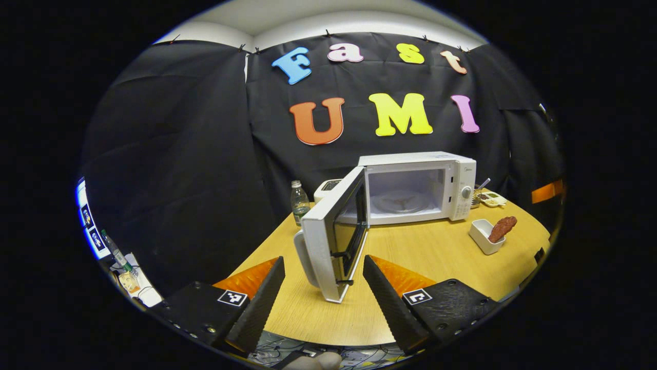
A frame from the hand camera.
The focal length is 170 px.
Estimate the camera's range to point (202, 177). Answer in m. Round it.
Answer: 0.67 m
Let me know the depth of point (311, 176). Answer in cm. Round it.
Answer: 96 cm
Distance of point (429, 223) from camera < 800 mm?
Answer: yep
